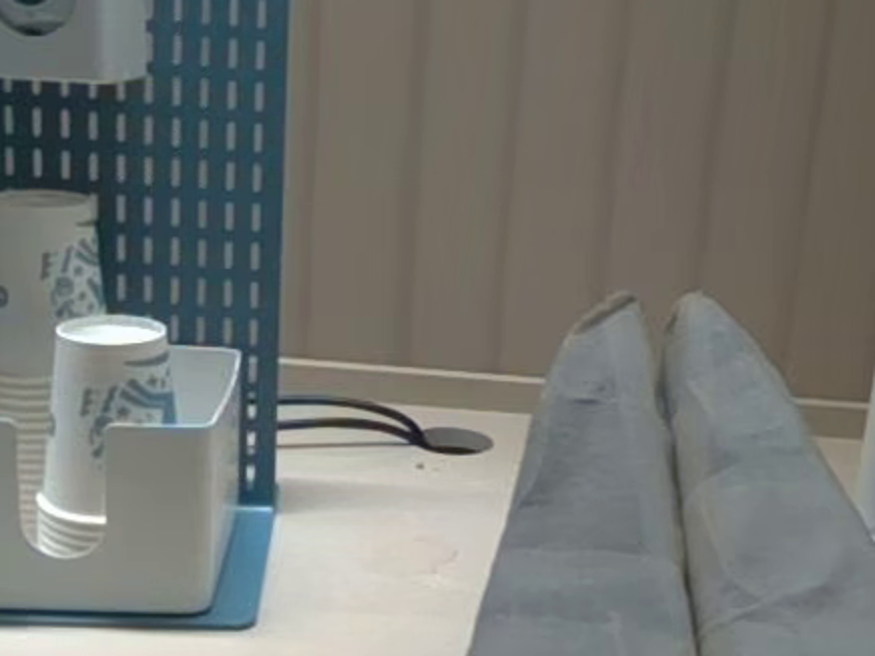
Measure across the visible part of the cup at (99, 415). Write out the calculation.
True size ~ 5.4 cm
Opposite edges: (53, 412), (171, 422)
Size in pixels = sqrt((171 - 53)**2 + (422 - 412)**2) = 118 px
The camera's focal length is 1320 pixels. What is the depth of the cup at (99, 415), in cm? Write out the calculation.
Distance = focal length * true size / size in pixels = 1320 * 5.4 / 118 = 60.4 cm
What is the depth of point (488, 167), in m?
0.985
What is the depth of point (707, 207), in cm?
99.9
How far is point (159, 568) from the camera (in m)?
0.640
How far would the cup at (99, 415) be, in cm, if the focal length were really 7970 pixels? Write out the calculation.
Distance = focal length * true size / size in pixels = 7970 * 5.4 / 118 = 364.7 cm
